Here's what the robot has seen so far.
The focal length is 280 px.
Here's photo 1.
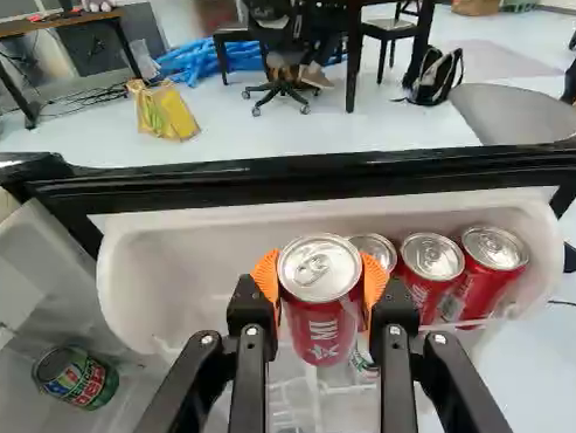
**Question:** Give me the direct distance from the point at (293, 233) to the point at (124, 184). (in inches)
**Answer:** 5.3

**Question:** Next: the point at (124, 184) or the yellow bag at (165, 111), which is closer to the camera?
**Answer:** point at (124, 184)

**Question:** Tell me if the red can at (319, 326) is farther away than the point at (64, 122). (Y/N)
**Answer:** N.

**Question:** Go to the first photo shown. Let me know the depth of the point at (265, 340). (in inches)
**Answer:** 5.0

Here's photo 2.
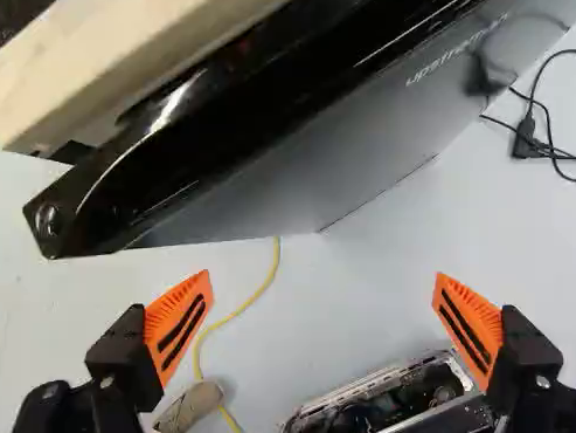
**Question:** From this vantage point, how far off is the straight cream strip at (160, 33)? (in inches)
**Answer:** 5.3

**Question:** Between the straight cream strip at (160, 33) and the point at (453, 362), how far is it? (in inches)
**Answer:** 34.2

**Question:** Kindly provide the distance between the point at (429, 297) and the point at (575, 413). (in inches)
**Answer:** 32.1

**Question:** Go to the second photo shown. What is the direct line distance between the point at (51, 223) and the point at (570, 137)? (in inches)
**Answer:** 46.0

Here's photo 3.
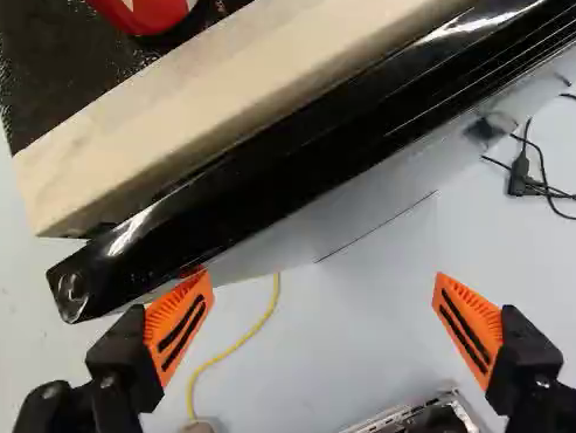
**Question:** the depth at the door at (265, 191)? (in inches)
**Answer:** 5.9

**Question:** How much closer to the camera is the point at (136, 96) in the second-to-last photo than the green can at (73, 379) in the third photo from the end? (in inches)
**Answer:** 10.1

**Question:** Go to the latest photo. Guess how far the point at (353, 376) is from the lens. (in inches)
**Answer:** 32.6

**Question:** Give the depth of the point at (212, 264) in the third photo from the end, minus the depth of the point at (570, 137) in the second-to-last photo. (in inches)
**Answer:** -18.2

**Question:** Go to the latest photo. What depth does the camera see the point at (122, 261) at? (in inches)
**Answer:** 6.2

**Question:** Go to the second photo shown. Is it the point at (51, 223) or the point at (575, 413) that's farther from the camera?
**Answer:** point at (51, 223)

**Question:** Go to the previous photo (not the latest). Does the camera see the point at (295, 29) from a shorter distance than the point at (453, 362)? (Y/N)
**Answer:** Y.

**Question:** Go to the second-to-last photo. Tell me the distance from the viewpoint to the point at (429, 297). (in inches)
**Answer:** 31.9

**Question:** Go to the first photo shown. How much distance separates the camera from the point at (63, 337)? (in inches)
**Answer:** 17.3

